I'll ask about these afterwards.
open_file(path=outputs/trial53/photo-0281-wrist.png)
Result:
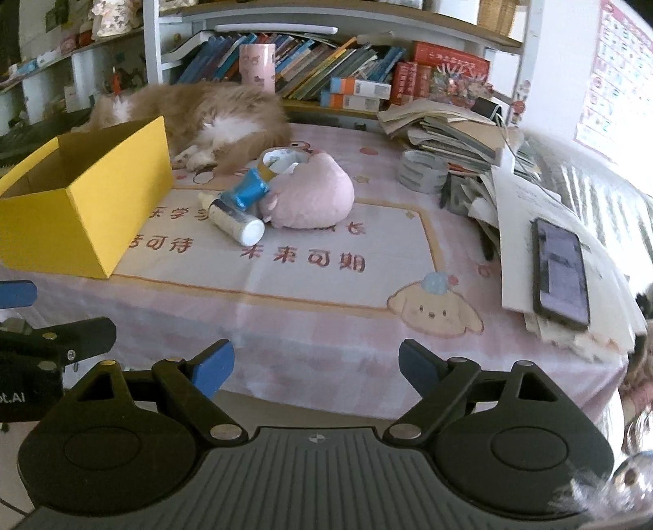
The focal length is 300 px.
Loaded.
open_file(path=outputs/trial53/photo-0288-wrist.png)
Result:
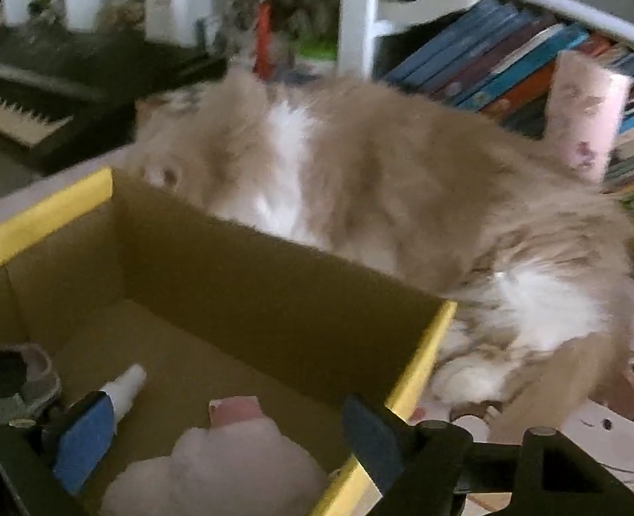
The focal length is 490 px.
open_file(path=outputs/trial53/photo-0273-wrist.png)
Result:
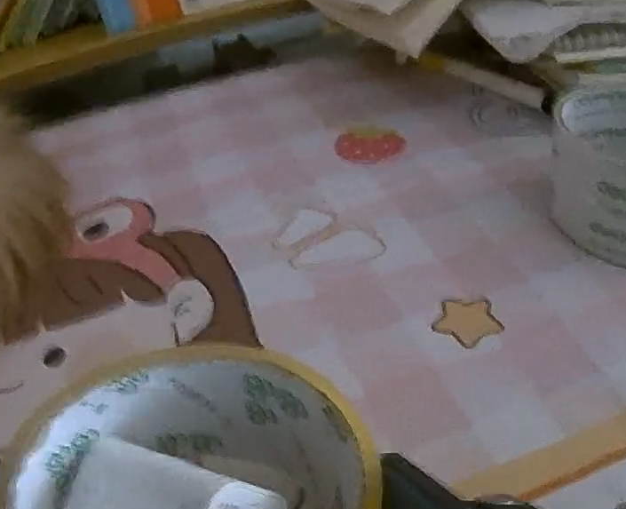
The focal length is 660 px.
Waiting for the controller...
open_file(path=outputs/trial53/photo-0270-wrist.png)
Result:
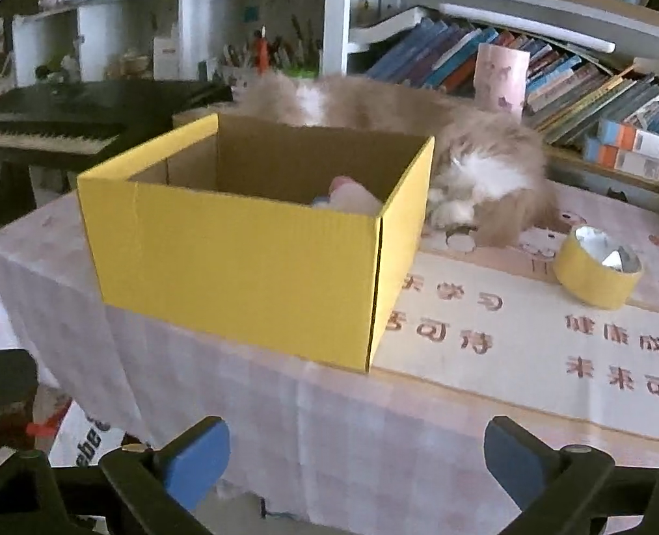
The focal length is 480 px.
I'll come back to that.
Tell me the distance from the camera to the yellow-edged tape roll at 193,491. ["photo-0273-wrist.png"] 12.2 centimetres
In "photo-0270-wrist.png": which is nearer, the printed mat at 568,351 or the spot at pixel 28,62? the printed mat at 568,351
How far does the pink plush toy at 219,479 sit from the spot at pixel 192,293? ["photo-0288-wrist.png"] 16.1 centimetres
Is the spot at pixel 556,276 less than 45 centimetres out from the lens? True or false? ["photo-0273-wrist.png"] true
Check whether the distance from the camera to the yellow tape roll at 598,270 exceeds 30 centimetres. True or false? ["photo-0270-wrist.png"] true
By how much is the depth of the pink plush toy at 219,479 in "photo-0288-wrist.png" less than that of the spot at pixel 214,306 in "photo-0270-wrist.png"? 15.5 centimetres
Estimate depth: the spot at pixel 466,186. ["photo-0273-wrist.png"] 29.9 centimetres
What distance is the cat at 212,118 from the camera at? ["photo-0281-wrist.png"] 48.6 centimetres
